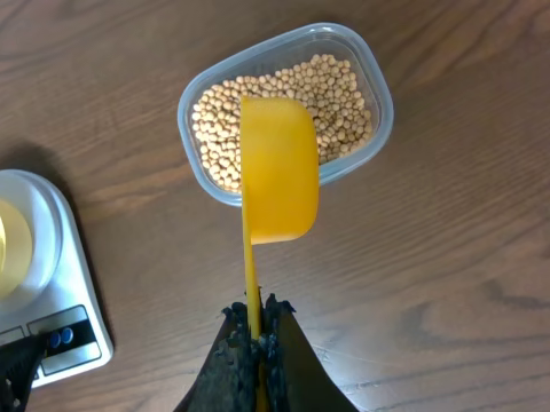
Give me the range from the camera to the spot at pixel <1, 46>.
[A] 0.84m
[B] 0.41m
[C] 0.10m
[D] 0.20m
[B] 0.41m
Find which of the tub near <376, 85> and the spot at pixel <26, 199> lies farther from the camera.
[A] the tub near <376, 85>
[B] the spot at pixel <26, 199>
[B] the spot at pixel <26, 199>
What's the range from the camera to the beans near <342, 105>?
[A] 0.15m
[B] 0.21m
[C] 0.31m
[C] 0.31m
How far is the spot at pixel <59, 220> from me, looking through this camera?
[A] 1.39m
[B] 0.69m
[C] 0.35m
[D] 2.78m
[C] 0.35m
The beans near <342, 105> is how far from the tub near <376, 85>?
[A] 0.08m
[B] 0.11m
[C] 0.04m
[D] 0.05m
[C] 0.04m
